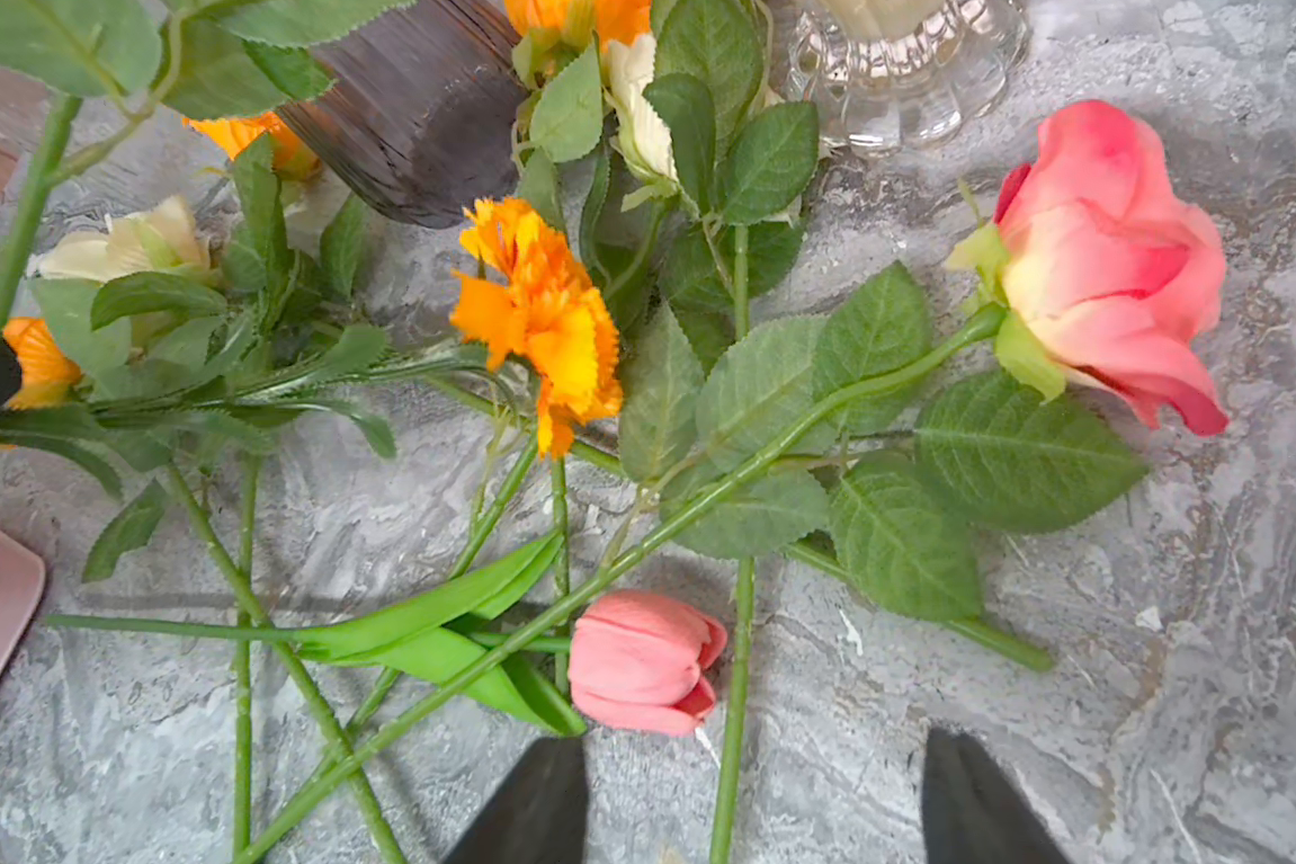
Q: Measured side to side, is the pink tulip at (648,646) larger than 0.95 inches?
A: Yes
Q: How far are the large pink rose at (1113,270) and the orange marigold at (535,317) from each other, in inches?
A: Roughly 6 inches
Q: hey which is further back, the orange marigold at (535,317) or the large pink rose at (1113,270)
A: The orange marigold
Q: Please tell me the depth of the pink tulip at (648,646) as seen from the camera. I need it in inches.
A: Roughly 9 inches
